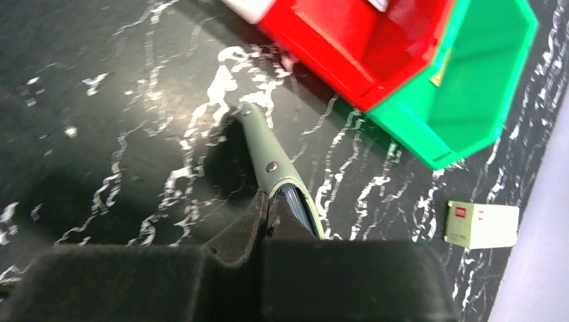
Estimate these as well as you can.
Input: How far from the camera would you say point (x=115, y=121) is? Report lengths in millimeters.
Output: Close to 195 millimeters.
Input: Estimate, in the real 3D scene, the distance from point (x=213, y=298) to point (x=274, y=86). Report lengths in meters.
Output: My estimate is 0.220 meters.
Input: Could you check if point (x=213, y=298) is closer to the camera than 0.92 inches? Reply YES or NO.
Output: NO.
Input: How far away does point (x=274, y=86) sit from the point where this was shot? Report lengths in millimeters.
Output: It's about 249 millimeters away.
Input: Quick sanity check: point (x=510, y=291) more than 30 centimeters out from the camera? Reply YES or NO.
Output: YES.
